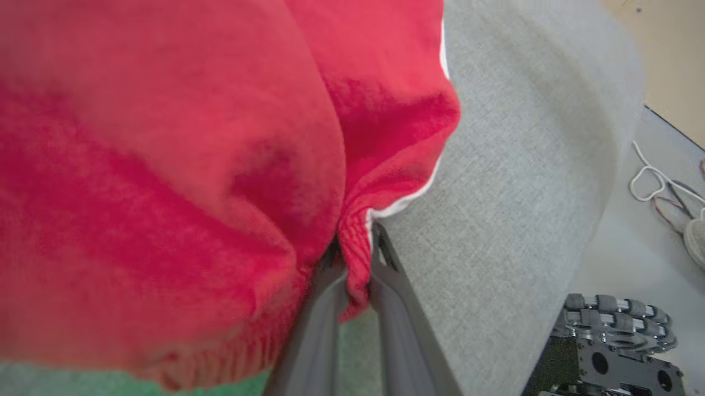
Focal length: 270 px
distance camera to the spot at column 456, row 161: 13.9 centimeters
